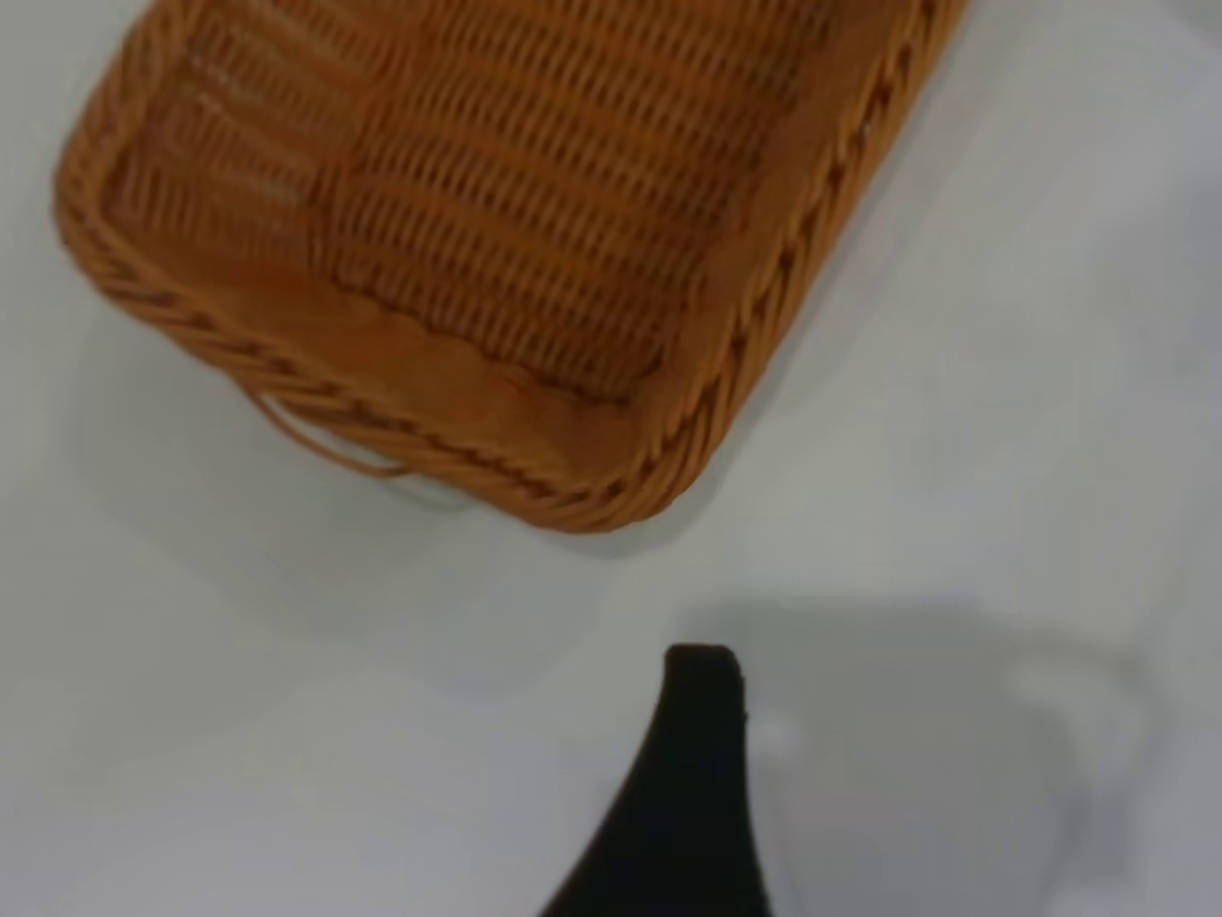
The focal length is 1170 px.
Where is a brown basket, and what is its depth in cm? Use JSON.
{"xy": [510, 239], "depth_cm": 37.7}
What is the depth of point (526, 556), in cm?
36.8
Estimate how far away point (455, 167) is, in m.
0.38
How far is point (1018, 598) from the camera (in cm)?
35.0
